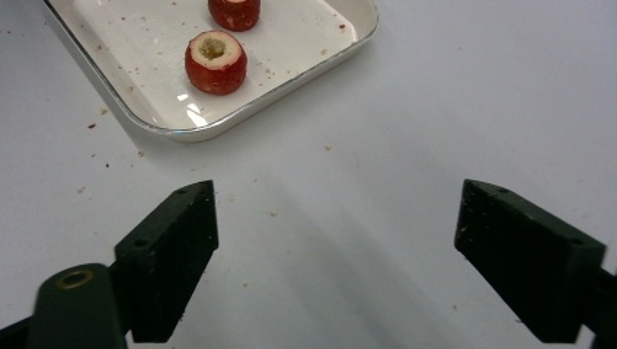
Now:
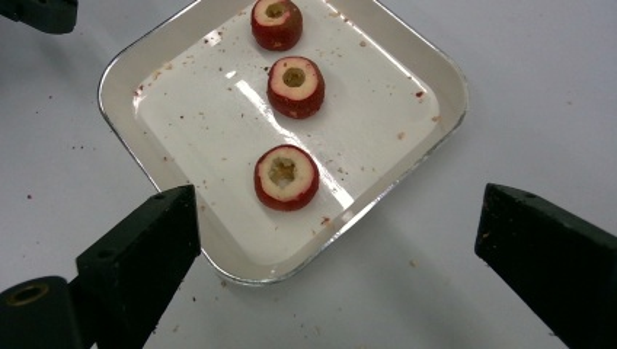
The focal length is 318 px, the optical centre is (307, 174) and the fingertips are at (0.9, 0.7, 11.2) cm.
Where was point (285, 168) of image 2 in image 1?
[216, 51]
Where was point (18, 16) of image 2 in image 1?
out of view
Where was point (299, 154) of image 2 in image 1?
[229, 38]
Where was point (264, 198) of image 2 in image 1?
[192, 68]
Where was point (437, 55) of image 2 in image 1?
out of view
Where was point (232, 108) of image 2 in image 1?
[174, 17]
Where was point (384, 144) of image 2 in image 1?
[309, 56]
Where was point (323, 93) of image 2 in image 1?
[259, 8]
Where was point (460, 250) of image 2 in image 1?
[368, 141]
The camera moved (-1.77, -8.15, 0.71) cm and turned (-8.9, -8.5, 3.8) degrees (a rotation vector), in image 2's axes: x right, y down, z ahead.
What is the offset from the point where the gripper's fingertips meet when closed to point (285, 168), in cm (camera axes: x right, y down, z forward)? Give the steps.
In image 1: (216, 51)
Lens distortion: small
With the camera's turn undone = (216, 51) rotated by (8.9, 8.5, -3.8) degrees = (251, 1)
Parallax in y = 1 - 168 = -167 px
Pixels from centre = 1 - 174 = -173 px
Depth = (focal length · move down - pixels from centre · move ahead) / parallax = (318 · (-8.15) - (-173) · 0.71) / (-167) = (-2591.7 - (-122.83)) / (-167) = -2468.87 / (-167) = 14.8 cm
Right of the camera = (x - centre x) · depth / focal length = (285 - 307) · 14.8 / 318 = -1.0 cm
Down from the camera = (y - centre y) · depth / focal length = (168 - 174) · 14.8 / 318 = -0.3 cm
Offset = (right, down, depth) - fingertips = (-1.0, -0.3, 14.8) - (0.9, 0.7, 11.2) = (-1.9, -1.0, 3.6) cm
Is that point where the fingertips would close? no
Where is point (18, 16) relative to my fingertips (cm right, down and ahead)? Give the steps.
In image 1: out of view, so can't triangulate
Depth by eye ≈ 14.4 cm
Right of the camera = (x - centre x) · depth / focal length = (18 - 307) · 14.4 / 318 = -13.1 cm
Down from the camera = (y - centre y) · depth / focal length = (16 - 174) · 14.4 / 318 = -7.2 cm
Offset = (right, down, depth) - fingertips = (-13.1, -7.2, 14.4) - (0.9, 0.7, 11.2) = (-14.0, -7.9, 3.2) cm
Is that point where the fingertips would close? no
